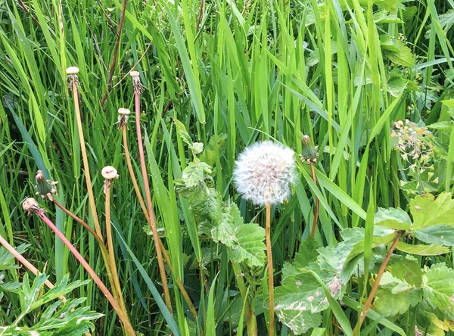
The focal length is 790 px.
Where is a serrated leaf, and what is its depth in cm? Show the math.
Location: (300, 303)
Edges: (299, 273), (301, 333)
Size in pixels = √((301 - 299)² + (333 - 273)²) = 60 px
Actual size ≈ 4.5 cm
Depth = focal length · actual size / size in pixels = 790 · 4.5 / 60 = 59.2 cm
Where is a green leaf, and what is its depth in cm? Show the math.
Location: (422, 249)
Edges: (396, 247), (449, 251)
Size in pixels = √((449 - 396)² + (251 - 247)²) = 53 px
Actual size ≈ 3.7 cm
Depth = focal length · actual size / size in pixels = 790 · 3.7 / 53 = 55.2 cm
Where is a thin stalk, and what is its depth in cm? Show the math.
Location: (149, 202)
Edges: (134, 90), (170, 311)
Size in pixels = √((170 - 134)² + (311 - 90)²) = 224 px
Actual size ≈ 17.3 cm
Depth = focal length · actual size / size in pixels = 790 · 17.3 / 224 = 61.0 cm
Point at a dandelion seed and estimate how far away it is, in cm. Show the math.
Location: (265, 172)
Edges: (249, 199), (281, 145)
Size in pixels = √((281 - 249)² + (199 - 145)²) = 63 px
Actual size ≈ 4.7 cm
Depth = focal length · actual size / size in pixels = 790 · 4.7 / 63 = 58.9 cm
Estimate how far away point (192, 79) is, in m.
0.679
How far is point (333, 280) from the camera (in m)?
0.567
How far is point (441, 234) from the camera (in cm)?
53.4
